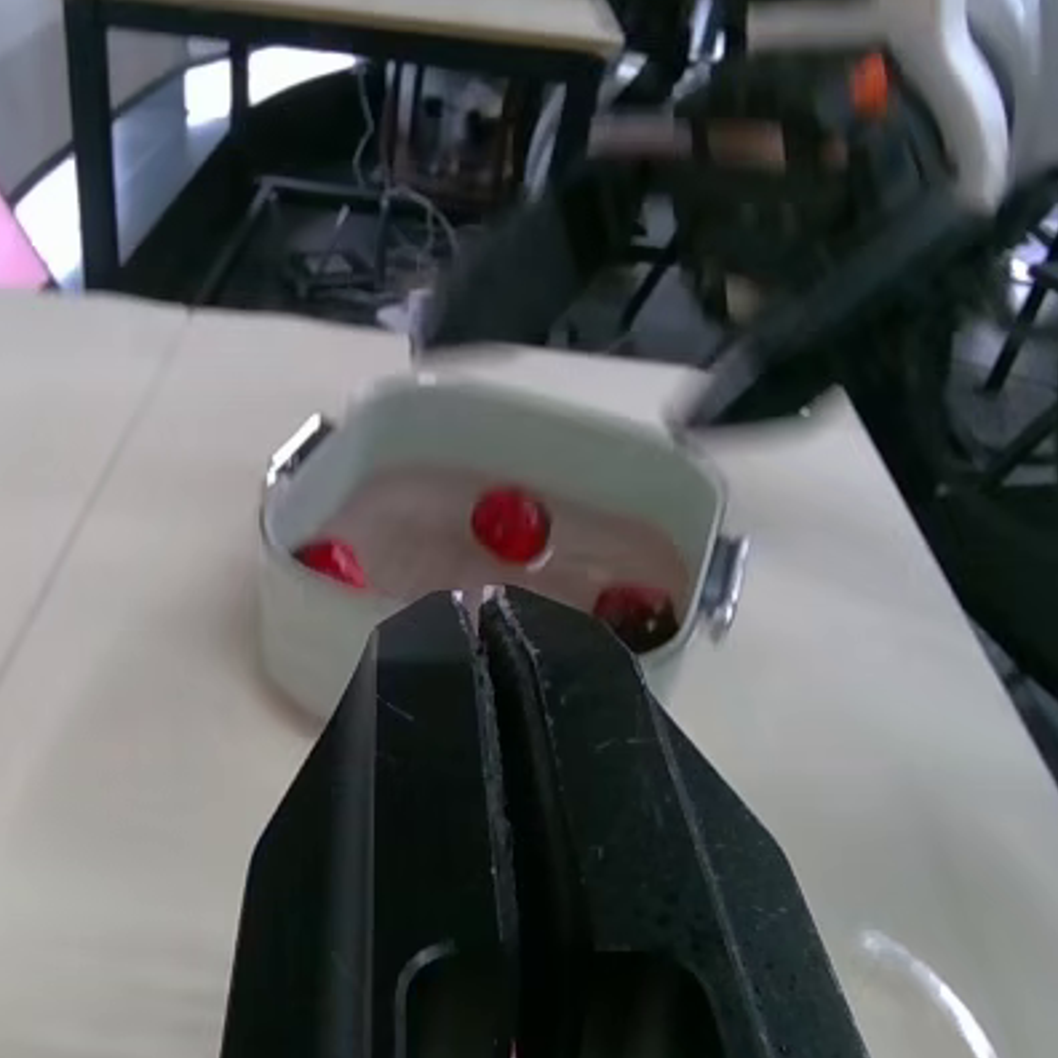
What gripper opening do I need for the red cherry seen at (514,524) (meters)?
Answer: Somewhere near 0.029 m.
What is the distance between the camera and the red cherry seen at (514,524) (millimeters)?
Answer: Close to 399 mm.
